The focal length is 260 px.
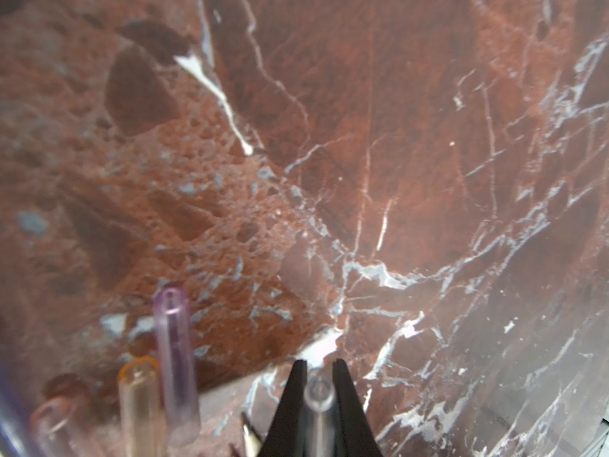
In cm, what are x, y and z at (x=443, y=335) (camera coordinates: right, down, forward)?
(8.0, 5.8, 14.3)

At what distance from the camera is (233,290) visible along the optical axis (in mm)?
86

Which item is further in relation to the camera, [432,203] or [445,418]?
[445,418]

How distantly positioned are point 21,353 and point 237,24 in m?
0.095

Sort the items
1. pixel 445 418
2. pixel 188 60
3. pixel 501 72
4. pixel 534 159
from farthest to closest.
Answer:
pixel 445 418 → pixel 534 159 → pixel 501 72 → pixel 188 60

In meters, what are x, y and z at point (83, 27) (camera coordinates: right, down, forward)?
(-0.047, -0.040, 0.057)

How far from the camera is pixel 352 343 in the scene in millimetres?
114

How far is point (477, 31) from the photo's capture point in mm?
98

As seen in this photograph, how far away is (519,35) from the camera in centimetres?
10.8

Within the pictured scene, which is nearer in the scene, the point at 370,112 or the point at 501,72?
the point at 370,112

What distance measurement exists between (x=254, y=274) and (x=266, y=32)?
67 mm

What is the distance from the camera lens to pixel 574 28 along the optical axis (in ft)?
0.401

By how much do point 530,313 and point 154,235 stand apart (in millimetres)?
246

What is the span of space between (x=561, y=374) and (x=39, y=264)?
40.6cm

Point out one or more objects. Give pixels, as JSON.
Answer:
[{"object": "clear protective cover", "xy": [318, 399]}]

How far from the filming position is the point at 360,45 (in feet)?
0.267

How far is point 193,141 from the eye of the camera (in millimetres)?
70

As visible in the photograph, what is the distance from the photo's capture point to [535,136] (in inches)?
5.18
